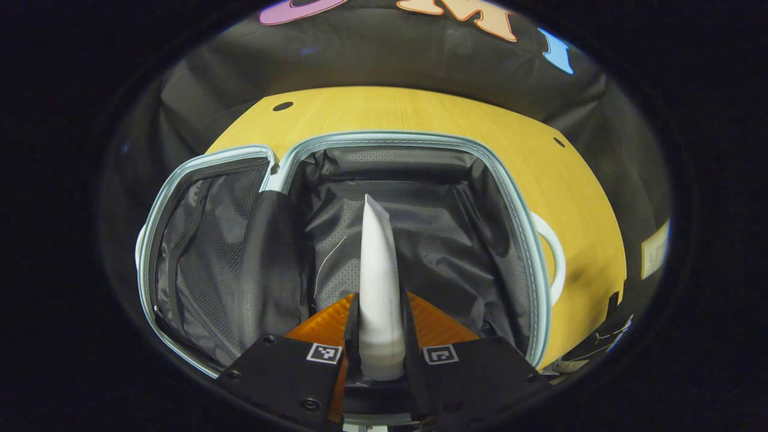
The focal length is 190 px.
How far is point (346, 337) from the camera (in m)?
0.077
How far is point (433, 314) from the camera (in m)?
0.099
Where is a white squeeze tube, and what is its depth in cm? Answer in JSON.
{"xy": [382, 342], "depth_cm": 8.5}
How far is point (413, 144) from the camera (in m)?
0.185
